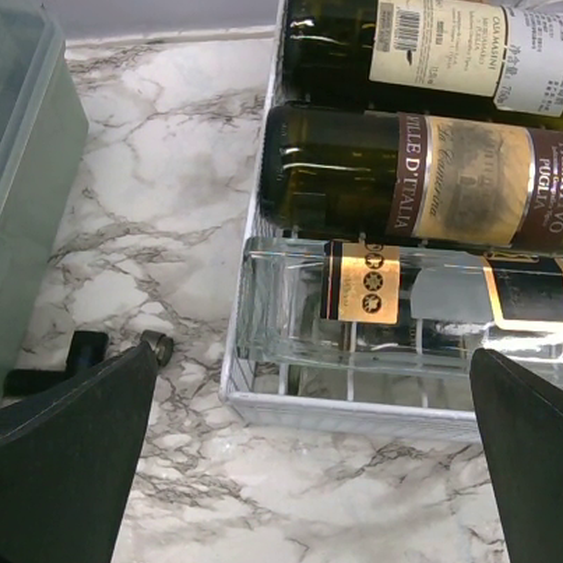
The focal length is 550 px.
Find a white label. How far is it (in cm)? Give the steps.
Location: (535, 83)
Edge pixels: (533, 112), (543, 15)
Size in the image = √((543 − 533)² + (112 − 15)²) = 98 px
Actual size ≈ 5.7 cm
Distance from the camera = focal length × actual size ÷ size in the image = 550 × 5.7 ÷ 98 = 32.0 cm
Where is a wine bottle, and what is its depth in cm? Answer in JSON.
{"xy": [393, 50], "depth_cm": 31.8}
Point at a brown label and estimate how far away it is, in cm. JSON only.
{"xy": [558, 155], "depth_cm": 29.6}
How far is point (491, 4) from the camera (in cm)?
33.4
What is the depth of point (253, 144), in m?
0.488
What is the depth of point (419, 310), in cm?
26.3
